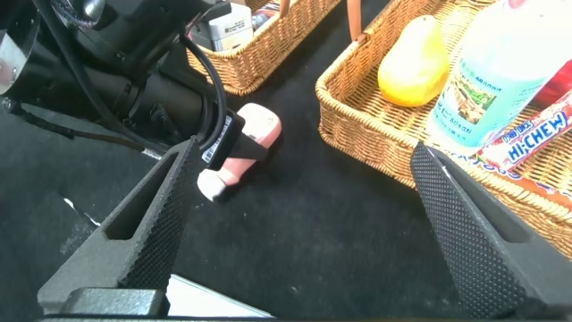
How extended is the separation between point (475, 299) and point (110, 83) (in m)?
0.218

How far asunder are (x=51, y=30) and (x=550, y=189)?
14.31 inches

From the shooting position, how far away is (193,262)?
0.916ft

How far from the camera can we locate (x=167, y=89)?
216 mm

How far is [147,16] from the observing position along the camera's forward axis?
0.168 meters

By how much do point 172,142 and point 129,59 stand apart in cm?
7.2

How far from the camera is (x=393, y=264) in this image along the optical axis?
25.1 centimetres

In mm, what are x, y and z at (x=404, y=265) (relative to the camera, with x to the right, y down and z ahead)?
(104, 87, 249)

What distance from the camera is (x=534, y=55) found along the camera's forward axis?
0.187 metres

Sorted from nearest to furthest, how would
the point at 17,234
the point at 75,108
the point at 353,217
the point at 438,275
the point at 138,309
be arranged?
the point at 138,309 → the point at 75,108 → the point at 438,275 → the point at 353,217 → the point at 17,234

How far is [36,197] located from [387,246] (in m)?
0.403

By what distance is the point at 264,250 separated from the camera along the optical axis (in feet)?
0.901

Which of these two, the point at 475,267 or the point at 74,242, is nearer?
the point at 475,267

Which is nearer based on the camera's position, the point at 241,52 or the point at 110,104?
the point at 110,104

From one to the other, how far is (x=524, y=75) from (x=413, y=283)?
0.575 feet

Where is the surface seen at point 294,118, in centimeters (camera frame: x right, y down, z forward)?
(1.2, -5.5, 35.1)

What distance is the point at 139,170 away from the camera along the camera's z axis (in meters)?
0.346

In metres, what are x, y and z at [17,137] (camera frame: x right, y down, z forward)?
(-0.377, -0.037, 0.406)

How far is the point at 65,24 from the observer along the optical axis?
6.44 inches

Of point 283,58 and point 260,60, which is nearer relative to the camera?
point 260,60

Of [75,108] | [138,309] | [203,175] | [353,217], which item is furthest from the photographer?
[203,175]

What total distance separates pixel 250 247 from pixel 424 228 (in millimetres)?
161

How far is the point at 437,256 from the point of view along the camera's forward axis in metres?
0.249
